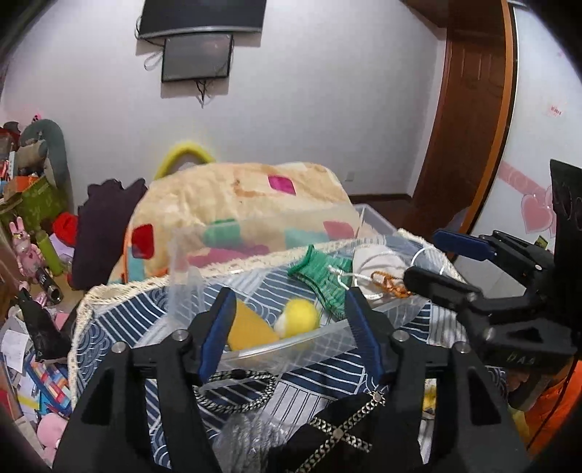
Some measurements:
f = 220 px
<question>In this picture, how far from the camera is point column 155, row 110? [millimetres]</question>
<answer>~999 millimetres</answer>
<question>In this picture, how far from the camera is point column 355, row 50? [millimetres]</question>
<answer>~1167 millimetres</answer>
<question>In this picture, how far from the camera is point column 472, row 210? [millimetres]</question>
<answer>~1008 millimetres</answer>
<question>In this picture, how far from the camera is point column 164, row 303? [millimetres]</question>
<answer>~234 millimetres</answer>
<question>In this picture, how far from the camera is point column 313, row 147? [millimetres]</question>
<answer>~1562 millimetres</answer>
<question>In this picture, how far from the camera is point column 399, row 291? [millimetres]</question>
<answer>~168 millimetres</answer>
